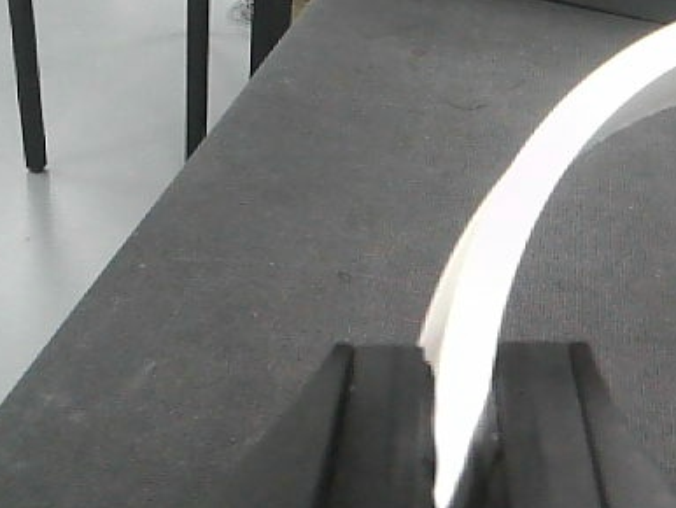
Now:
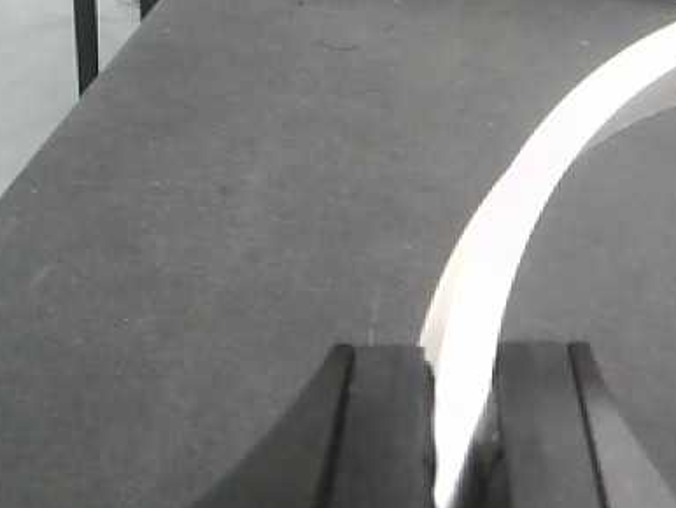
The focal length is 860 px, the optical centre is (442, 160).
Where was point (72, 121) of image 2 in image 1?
[185, 181]
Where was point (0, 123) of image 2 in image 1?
[108, 135]
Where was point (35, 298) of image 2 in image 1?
[138, 402]
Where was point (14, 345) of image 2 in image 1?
[112, 463]
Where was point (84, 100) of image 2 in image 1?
[198, 156]
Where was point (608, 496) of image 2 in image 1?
on the gripper
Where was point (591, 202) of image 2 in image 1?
out of view
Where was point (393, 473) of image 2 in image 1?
on the gripper
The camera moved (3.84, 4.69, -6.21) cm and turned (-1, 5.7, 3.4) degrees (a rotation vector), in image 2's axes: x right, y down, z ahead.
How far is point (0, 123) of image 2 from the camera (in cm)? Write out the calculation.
In image 1: (108, 135)
Lens distortion: small
Without the rotation = (108, 135) rotated by (1, -5.7, -3.4) degrees = (4, 142)
Parallax in y = 142 - 123 = 19 px
Pixels from centre = 142 - 160 = -18 px
Depth = (focal length × move down - pixels from centre × move ahead) / parallax = (860 × 4.69 - (-18) × (-6.21)) / 19 = (4033.4 - 111.78) / 19 = 3921.62 / 19 = 206.4 cm
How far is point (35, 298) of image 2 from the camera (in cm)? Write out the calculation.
In image 1: (138, 402)
Lens distortion: small
Without the rotation = (138, 402) rotated by (1, -5.7, -3.4) degrees = (55, 416)
Parallax in y = 416 - 298 = 118 px
Pixels from centre = 416 - 160 = 256 px
Depth = (focal length × move down - pixels from centre × move ahead) / parallax = (860 × 4.69 - 256 × (-6.21)) / 118 = (4033.4 - (-1589.76)) / 118 = 5623.16 / 118 = 47.7 cm
